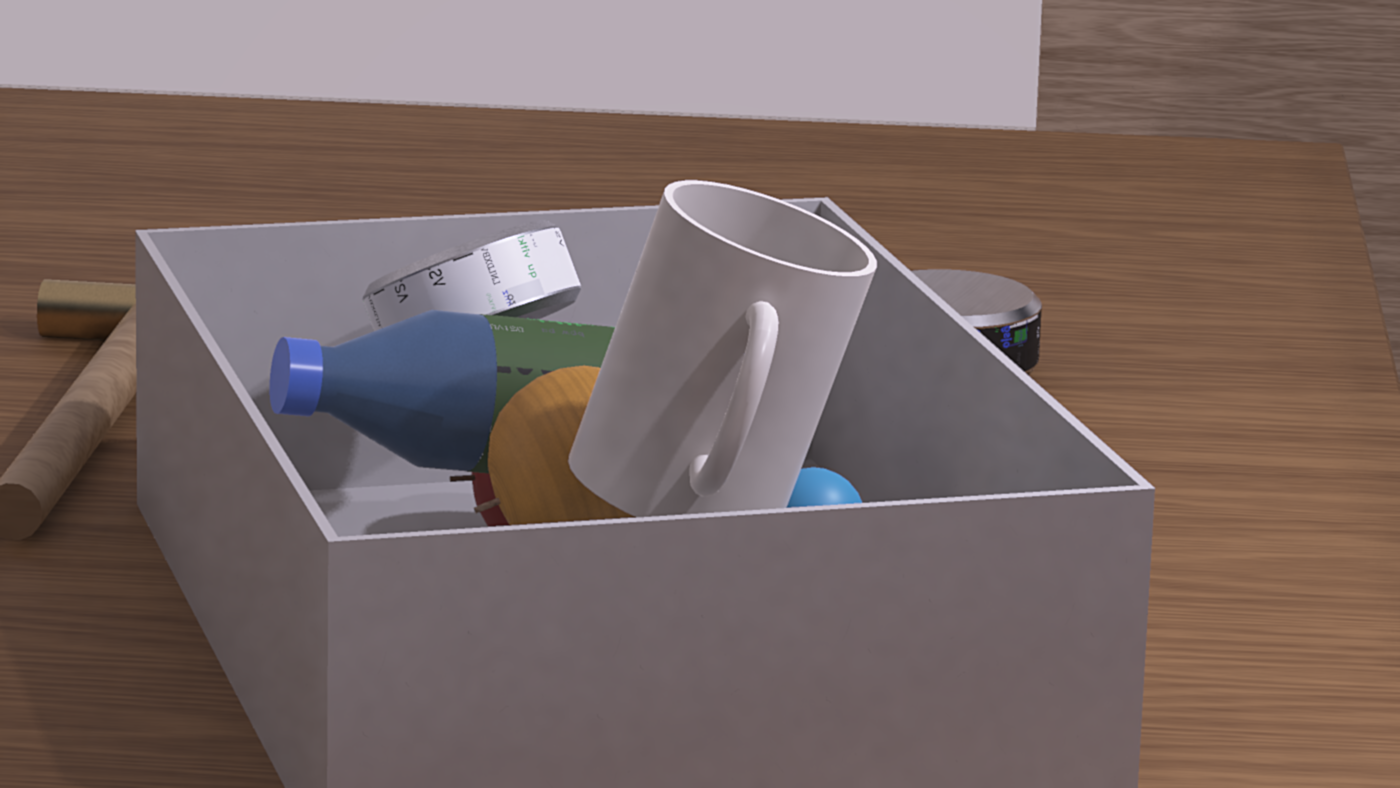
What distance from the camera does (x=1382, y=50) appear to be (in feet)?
10.359

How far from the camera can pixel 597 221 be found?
211.5 cm

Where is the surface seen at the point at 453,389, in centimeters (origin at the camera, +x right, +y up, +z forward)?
(-9.6, 0.2, 193.4)

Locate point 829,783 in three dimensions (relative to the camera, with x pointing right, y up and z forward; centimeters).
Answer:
(4.6, -13.9, 177.8)

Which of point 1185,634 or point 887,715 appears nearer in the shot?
point 887,715

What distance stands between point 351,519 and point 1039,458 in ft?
1.111

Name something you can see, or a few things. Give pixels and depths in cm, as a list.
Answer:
- hammer (81, 402): 215.1 cm

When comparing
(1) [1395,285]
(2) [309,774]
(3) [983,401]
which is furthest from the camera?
(1) [1395,285]

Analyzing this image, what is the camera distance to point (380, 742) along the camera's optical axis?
1.726m

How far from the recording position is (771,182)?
263.1 cm

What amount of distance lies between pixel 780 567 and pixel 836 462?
39.4 centimetres

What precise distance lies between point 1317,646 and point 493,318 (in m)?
0.351

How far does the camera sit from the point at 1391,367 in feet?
7.678

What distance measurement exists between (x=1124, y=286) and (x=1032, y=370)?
155 mm

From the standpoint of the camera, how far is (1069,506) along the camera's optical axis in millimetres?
1771

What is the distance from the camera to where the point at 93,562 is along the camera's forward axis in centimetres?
203.0

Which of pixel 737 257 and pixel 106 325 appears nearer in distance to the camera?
pixel 737 257

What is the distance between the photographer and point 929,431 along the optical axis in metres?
2.012
